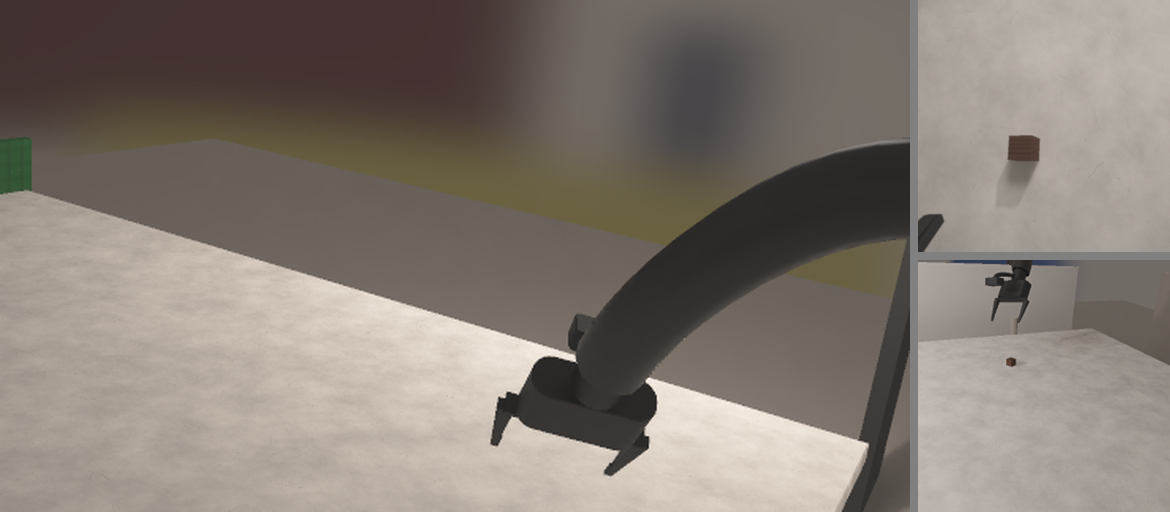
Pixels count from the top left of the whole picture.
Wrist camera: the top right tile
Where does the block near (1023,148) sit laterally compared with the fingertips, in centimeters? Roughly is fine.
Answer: 5 cm left
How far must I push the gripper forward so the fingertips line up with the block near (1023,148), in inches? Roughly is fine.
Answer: 4 in
